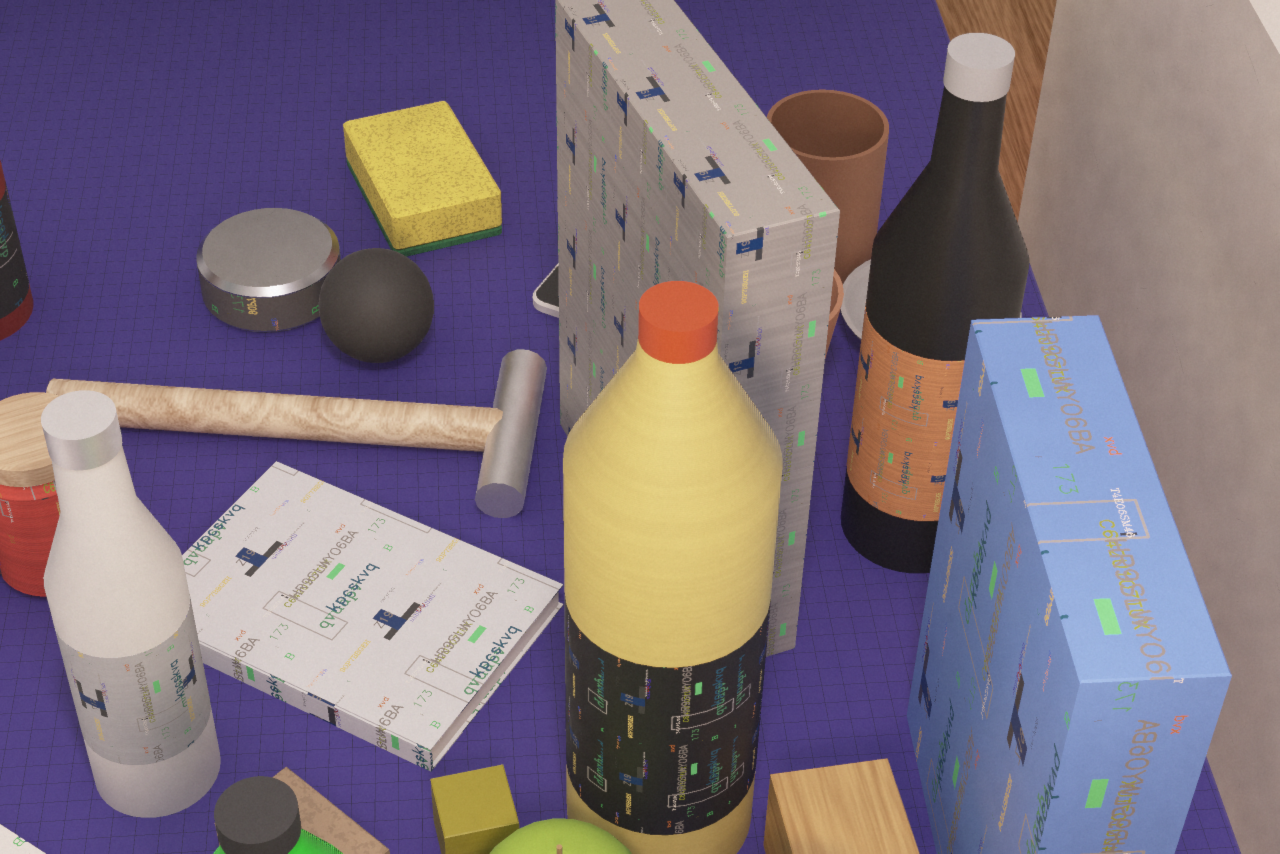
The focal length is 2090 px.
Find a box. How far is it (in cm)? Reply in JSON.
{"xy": [1058, 614], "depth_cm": 74.5}
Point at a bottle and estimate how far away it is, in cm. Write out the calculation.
Position in the image: (668, 588)
Endpoints: (564, 567), (773, 567)
Apparent span = 773 − 564 = 209 px
Physical span ≈ 8.5 cm
Depth = focal length × physical span / apparent span = 2090 × 8.5 / 209 = 85.0 cm
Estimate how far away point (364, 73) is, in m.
1.450
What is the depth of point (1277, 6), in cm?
123.7
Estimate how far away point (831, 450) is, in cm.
117.9
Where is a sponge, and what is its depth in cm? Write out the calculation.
Position in the image: (422, 179)
Endpoints: (361, 192), (483, 164)
Apparent span = √((483 − 361)² + (192 − 164)²) = 125 px
Physical span ≈ 8.1 cm
Depth = focal length × physical span / apparent span = 2090 × 8.1 / 125 = 135.4 cm
